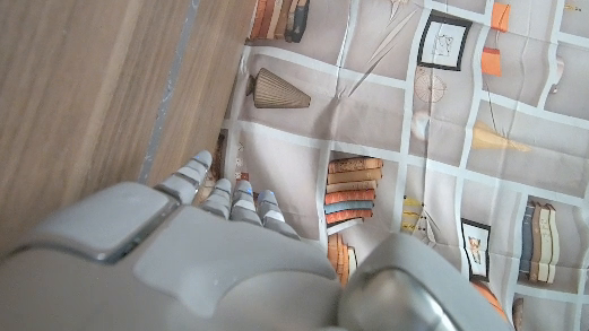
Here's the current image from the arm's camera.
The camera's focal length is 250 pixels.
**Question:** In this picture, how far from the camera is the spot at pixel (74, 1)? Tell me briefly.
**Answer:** 11.0 cm from the camera.

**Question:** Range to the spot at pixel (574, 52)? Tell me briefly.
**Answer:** Approximately 60.7 cm.

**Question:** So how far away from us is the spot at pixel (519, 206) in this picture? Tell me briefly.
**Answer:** About 58.5 cm.

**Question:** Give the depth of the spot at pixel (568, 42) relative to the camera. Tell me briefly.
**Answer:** Approximately 60.6 cm.

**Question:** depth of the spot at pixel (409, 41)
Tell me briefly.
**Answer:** 56.2 cm from the camera.

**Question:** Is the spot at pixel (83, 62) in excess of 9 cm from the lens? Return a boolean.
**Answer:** True

